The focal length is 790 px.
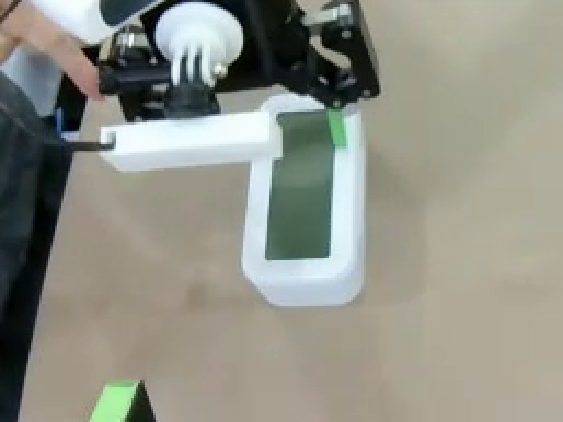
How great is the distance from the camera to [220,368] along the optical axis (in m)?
0.504

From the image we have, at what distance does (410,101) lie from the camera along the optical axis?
0.567 meters

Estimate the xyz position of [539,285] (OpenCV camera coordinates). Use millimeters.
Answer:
(161, 48, 481)

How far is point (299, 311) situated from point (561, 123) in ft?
0.735

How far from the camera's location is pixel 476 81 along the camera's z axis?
0.562 metres

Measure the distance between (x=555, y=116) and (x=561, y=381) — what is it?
0.627ft

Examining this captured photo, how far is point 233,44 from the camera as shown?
34.6cm

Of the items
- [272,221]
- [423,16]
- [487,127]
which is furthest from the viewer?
[423,16]

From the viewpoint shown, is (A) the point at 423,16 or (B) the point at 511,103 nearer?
(B) the point at 511,103

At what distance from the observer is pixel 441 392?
465 millimetres

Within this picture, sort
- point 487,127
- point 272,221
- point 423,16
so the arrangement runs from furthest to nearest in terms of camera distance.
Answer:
1. point 423,16
2. point 487,127
3. point 272,221

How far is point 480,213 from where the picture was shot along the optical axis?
513mm

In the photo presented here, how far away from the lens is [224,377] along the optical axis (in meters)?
0.500

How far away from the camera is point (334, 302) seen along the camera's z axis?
500mm

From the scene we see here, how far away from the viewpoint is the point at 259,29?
0.367 metres

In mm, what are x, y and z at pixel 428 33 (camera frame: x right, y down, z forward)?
(111, -136, 592)

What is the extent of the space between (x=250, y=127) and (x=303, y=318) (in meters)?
0.210

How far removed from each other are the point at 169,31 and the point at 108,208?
0.865ft

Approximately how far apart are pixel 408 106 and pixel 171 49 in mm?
264

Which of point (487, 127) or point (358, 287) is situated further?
point (487, 127)

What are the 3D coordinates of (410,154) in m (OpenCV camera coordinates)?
(0.089, -0.039, 0.546)

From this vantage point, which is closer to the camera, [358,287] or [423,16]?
[358,287]

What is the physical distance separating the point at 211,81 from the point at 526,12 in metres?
0.345
